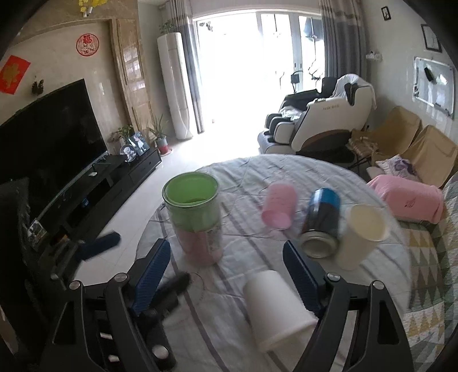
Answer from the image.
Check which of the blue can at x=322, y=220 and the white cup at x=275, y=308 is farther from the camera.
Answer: the blue can
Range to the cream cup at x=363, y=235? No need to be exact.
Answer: 0.16 meters
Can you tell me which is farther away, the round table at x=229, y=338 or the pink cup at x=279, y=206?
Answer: the pink cup
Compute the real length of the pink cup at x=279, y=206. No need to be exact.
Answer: 0.08 meters
